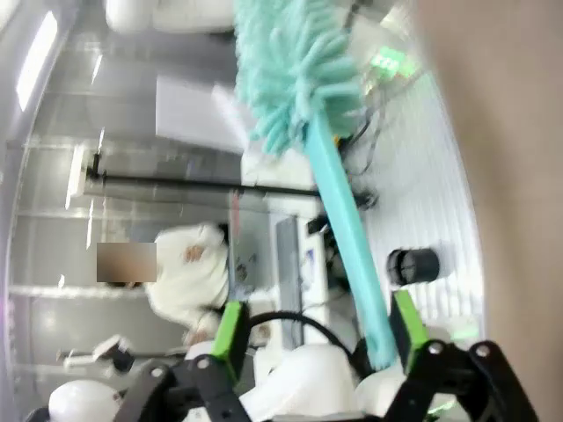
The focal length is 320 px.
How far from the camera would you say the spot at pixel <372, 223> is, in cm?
approximately 84.6cm
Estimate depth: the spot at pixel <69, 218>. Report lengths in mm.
approximately 2084mm
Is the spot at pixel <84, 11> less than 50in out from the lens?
nope
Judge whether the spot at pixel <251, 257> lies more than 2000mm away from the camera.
nope
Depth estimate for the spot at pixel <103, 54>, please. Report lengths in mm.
approximately 2627mm
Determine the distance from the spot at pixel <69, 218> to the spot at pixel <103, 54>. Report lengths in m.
approximately 1.811m
